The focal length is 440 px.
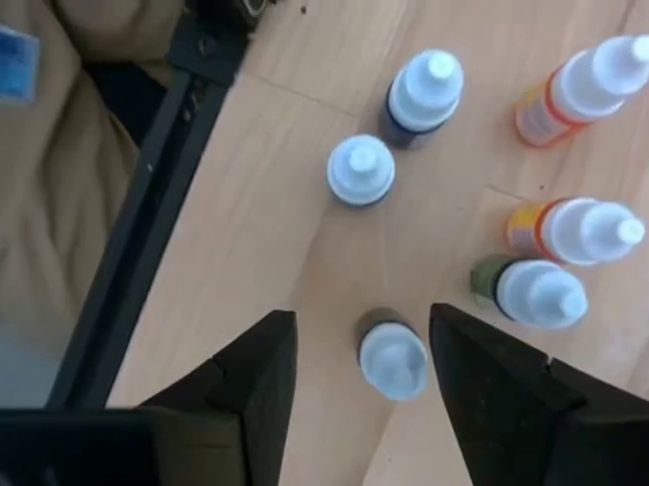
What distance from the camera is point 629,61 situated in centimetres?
9.8

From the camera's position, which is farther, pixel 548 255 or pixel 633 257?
pixel 633 257

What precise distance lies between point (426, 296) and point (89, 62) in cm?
44.8

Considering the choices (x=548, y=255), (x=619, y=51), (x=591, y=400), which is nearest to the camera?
(x=591, y=400)

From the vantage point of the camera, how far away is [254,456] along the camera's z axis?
6.7cm

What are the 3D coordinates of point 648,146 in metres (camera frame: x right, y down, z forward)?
(0.106, -0.032, 0.142)

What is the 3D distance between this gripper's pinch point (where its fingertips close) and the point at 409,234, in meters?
0.046

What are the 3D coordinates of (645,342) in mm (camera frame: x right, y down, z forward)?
(106, 33, 144)

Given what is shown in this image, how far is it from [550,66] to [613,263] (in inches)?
2.68

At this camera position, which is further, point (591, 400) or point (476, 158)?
point (476, 158)

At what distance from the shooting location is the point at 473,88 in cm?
14.4

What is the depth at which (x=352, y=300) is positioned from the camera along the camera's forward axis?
0.481 feet

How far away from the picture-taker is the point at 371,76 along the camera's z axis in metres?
0.145

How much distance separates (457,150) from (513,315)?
0.058 m

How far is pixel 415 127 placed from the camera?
11.8cm

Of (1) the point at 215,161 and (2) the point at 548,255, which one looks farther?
(1) the point at 215,161

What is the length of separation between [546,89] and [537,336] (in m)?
0.078

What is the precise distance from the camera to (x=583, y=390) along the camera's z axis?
0.207 ft

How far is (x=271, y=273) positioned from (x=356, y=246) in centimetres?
3.0

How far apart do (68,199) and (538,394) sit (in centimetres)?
40.8

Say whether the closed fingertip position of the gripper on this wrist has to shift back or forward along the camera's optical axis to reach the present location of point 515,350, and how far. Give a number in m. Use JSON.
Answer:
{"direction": "back", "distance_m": 0.031}

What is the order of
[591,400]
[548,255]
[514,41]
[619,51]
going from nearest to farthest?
1. [591,400]
2. [619,51]
3. [548,255]
4. [514,41]

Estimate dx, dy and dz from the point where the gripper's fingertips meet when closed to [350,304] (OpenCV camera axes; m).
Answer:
(-0.001, 0.001, 0.037)

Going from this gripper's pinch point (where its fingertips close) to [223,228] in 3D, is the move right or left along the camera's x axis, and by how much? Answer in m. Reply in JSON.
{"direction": "left", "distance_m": 0.044}

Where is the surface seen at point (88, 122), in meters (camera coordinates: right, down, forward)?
(-0.220, -0.113, 0.404)

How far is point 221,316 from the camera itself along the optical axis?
5.83 inches

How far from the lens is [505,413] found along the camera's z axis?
0.235 ft
